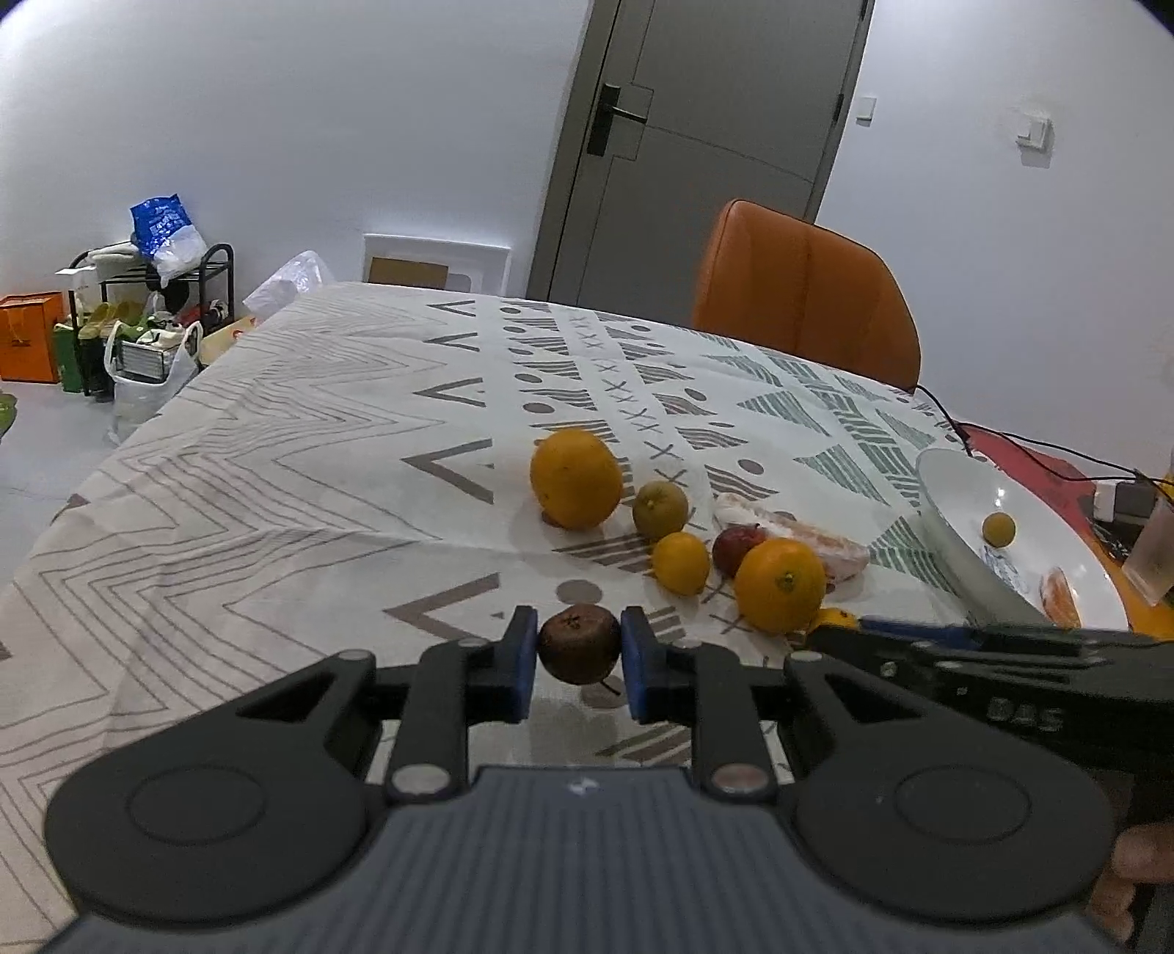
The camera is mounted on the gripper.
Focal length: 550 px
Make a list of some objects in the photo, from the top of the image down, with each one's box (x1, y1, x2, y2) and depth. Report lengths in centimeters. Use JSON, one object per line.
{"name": "blue plastic bag", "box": [131, 194, 207, 287], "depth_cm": 113.0}
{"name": "brown leather chair", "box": [693, 200, 921, 390], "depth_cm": 74.6}
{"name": "white plastic bag", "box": [153, 225, 208, 288], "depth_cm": 118.1}
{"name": "black metal rack", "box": [68, 243, 236, 396], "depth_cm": 131.8}
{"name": "white plastic bag", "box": [244, 250, 335, 323], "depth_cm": 129.2}
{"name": "white plastic bag", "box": [104, 321, 203, 444], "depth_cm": 113.2}
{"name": "orange fruit", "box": [530, 429, 623, 531], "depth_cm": 22.1}
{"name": "white bowl", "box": [916, 448, 1129, 630], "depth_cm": 33.2}
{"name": "small yellow fruit", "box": [632, 481, 690, 543], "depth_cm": 23.4}
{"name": "small yellow fruit", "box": [982, 511, 1016, 548], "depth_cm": 30.3}
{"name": "orange fruit", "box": [651, 531, 710, 596], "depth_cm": 21.3}
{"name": "orange fruit", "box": [734, 538, 826, 634], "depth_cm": 19.5}
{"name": "small yellow fruit", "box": [808, 607, 859, 632], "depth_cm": 19.7}

